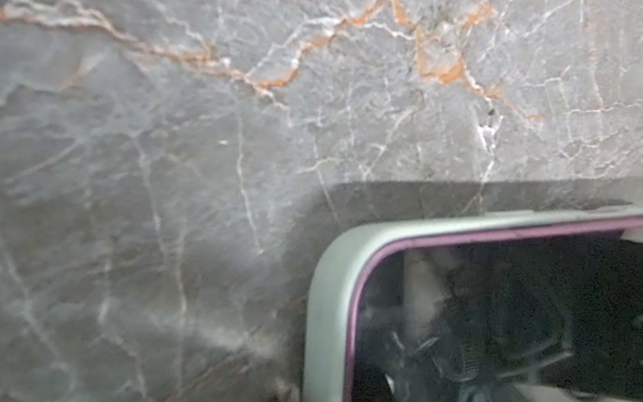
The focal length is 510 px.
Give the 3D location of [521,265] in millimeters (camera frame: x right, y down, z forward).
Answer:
(45, 13, 116)

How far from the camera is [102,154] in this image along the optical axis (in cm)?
8.1

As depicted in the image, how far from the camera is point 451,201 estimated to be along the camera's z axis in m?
0.125

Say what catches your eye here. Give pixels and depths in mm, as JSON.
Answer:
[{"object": "pale grey-green soft phone case", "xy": [318, 309], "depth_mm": 101}]

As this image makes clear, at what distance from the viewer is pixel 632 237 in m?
0.140

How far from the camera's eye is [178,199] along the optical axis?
0.290ft

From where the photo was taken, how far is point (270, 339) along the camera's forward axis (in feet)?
0.335

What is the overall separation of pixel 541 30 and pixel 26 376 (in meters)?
0.139

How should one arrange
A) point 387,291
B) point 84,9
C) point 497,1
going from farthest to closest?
point 497,1 → point 387,291 → point 84,9

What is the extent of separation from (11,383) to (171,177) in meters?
0.035

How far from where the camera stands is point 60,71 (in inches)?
2.98

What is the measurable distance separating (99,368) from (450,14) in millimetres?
99

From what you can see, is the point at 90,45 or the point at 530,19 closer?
the point at 90,45

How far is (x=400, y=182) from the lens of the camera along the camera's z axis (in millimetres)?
115

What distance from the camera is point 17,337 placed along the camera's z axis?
78mm

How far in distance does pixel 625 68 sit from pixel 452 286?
4.42 inches

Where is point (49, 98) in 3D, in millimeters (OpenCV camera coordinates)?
(-40, -15, 75)

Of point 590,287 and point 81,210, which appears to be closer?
point 81,210
